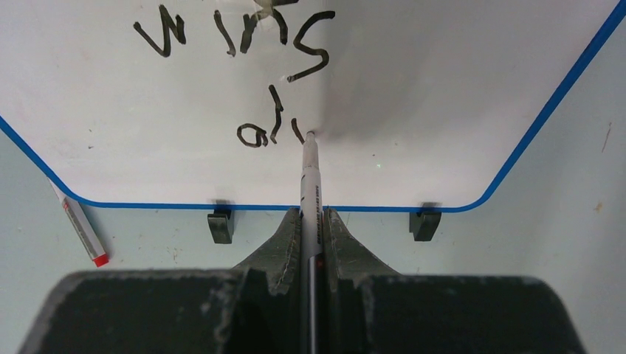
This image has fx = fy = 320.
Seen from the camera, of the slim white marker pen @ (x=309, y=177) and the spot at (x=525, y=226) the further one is the spot at (x=525, y=226).
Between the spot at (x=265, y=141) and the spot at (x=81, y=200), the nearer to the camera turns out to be the spot at (x=265, y=141).
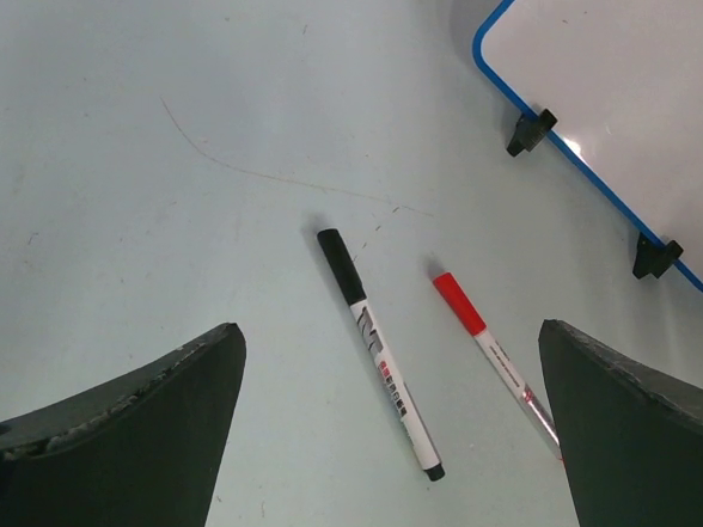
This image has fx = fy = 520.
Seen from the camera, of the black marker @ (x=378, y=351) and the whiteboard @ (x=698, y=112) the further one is the whiteboard.
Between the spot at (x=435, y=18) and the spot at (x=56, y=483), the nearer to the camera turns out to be the spot at (x=56, y=483).
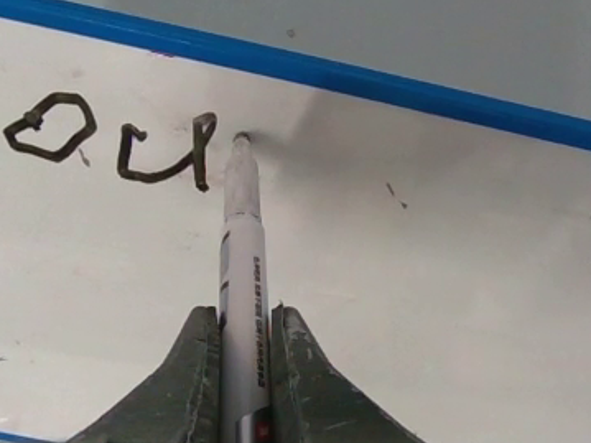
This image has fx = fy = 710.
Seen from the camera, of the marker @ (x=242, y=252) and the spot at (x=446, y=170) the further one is the spot at (x=446, y=170).
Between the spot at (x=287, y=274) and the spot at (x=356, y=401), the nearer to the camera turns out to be the spot at (x=356, y=401).
